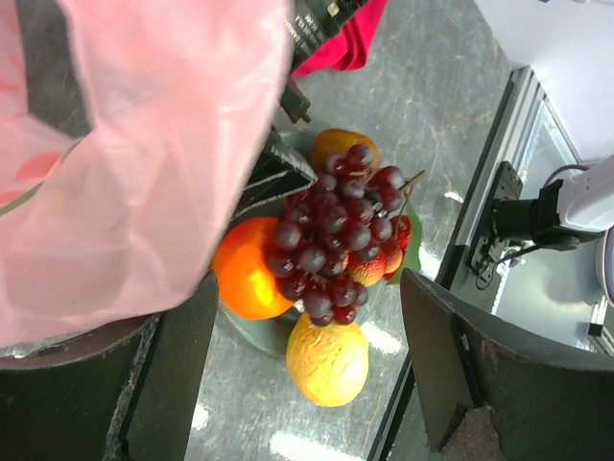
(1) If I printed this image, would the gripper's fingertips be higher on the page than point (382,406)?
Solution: yes
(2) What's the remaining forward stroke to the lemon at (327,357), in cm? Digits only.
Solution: 3.4
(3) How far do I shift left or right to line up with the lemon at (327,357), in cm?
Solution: 1.4 right
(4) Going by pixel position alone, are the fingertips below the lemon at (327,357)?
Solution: no
